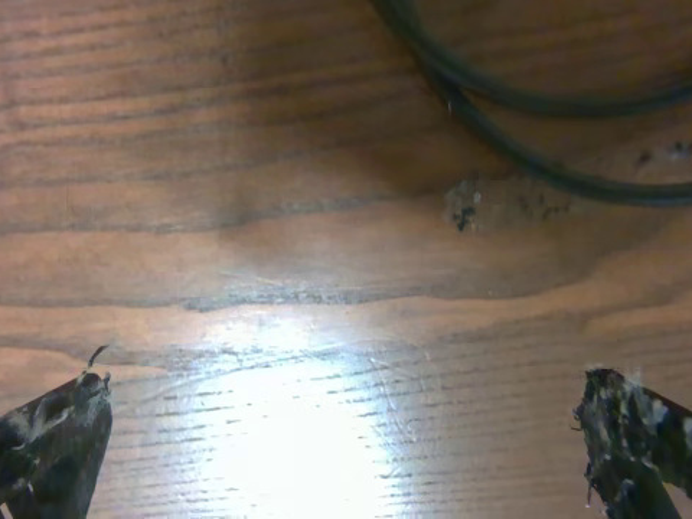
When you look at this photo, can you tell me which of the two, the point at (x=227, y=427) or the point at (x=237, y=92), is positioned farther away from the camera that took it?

the point at (x=227, y=427)

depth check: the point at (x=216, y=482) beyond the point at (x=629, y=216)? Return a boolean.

true

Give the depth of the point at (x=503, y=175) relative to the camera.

5.6 inches

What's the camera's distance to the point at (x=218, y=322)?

6.0 inches

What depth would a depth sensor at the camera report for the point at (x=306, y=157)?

5.6 inches

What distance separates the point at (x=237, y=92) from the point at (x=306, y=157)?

1.1 inches

